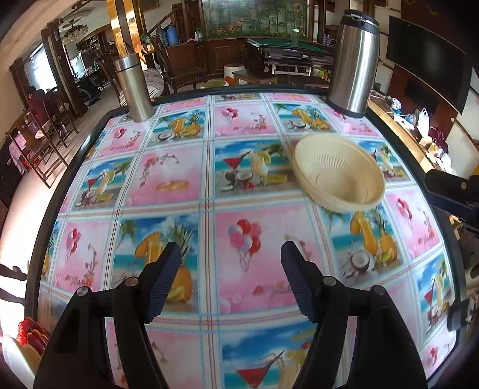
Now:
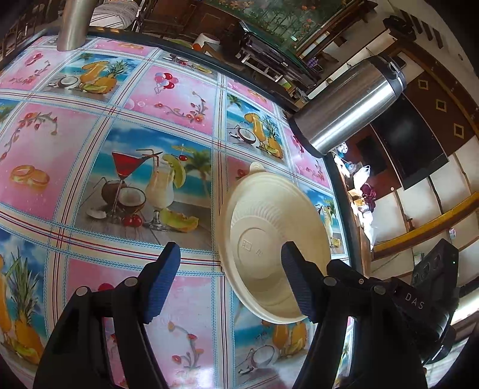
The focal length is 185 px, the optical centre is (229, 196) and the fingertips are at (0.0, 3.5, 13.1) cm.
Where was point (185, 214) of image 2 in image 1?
[278, 175]
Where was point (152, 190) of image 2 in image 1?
[254, 168]
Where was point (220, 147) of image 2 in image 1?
[284, 136]
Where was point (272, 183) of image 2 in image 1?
[318, 140]
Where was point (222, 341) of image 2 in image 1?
[324, 245]
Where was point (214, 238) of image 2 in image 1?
[299, 182]
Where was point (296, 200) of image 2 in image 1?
[339, 144]
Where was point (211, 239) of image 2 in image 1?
[298, 183]
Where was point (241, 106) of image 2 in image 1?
[286, 108]
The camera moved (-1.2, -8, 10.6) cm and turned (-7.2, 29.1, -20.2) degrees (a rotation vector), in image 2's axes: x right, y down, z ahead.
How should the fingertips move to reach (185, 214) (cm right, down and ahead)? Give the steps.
In image 1: (278, 175)
Lens distortion: small
Corrected for the turn = (278, 175) rotated by (7.2, -29.1, 20.2) degrees = (192, 153)
Shift in y = 153 - 214 = -61 px
Pixels from centre = 153 - 196 = -43 px
Depth = (focal length * move down - pixels from centre * move ahead) / shift = (185 * (-8) - (-43) * 10.6) / (-61) = (-1480 - (-455.8)) / (-61) = -1024.2 / (-61) = 16.8 cm
Right of the camera = (x - centre x) * depth / focal length = (185 - 229) * 16.8 / 185 = -4.0 cm
Down from the camera = (y - centre y) * depth / focal length = (214 - 196) * 16.8 / 185 = 1.6 cm
Offset = (right, down, depth) - fingertips = (-4.0, 1.6, 16.8) - (0.0, 3.5, 13.1) = (-4.0, -1.9, 3.7) cm
Between the fingers? no
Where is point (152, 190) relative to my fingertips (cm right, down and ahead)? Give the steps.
In image 1: (254, 168)
Lens distortion: small
Corrected for the turn = (254, 168) rotated by (7.2, -29.1, 20.2) degrees = (172, 135)
Shift in y = 135 - 190 = -55 px
Pixels from centre = 135 - 196 = -61 px
Depth = (focal length * move down - pixels from centre * move ahead) / shift = (185 * (-8) - (-61) * 10.6) / (-55) = (-1480 - (-646.6)) / (-55) = -833.4 / (-55) = 15.2 cm
Right of the camera ≈ -6.7 cm
Down from the camera ≈ -0.5 cm
Offset = (right, down, depth) - fingertips = (-6.7, -0.5, 15.2) - (0.0, 3.5, 13.1) = (-6.7, -4.0, 2.1) cm
Between the fingers? no
